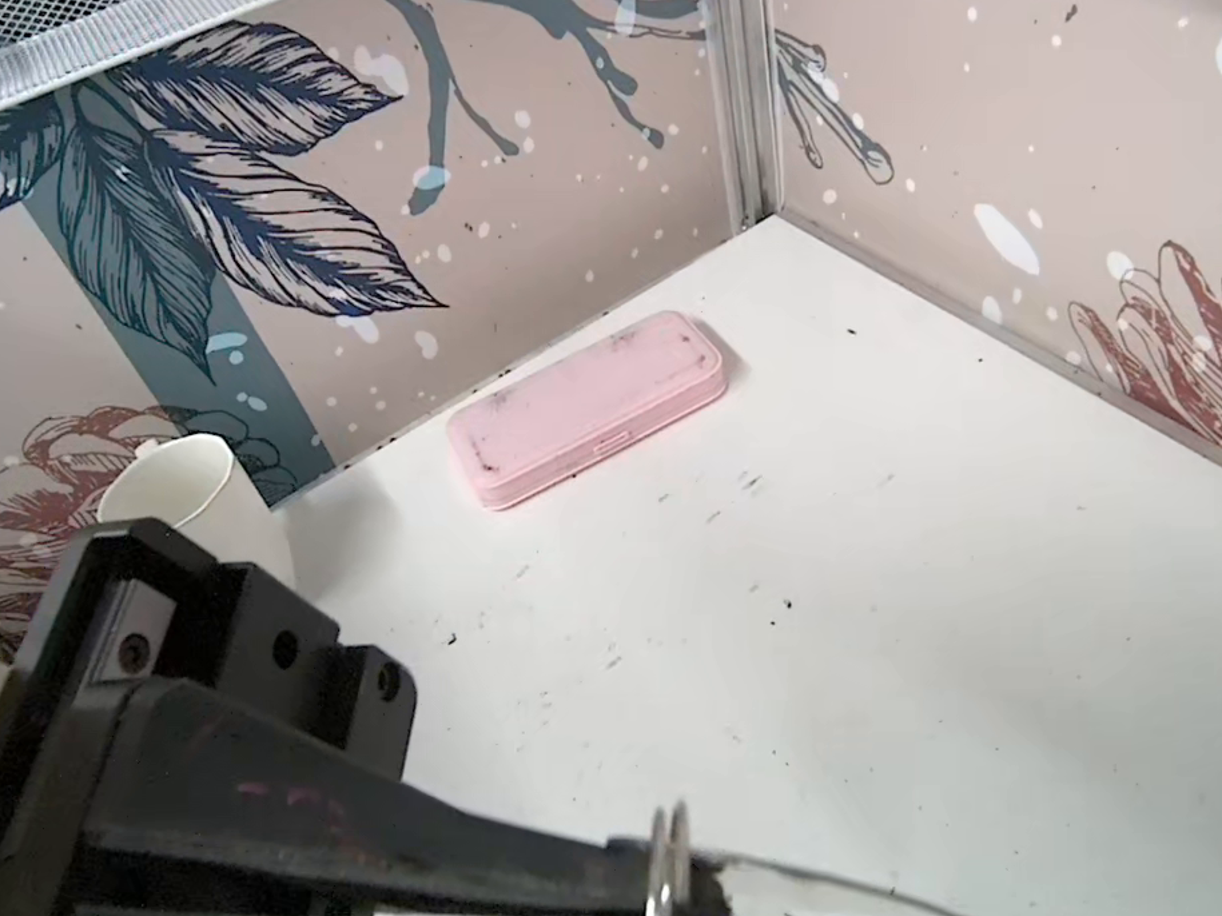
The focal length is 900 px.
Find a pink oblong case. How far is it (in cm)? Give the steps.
Pixel: (556, 422)
Opposite edges: (462, 469), (712, 344)
Apparent size = sqrt((712 - 462)^2 + (469 - 344)^2) = 280 px
Actual size ≈ 20.3 cm
Distance = focal length * actual size / apparent size = 900 * 20.3 / 280 = 65.2 cm
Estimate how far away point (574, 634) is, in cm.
55.8
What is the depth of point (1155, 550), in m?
0.523
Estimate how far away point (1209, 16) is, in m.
0.482
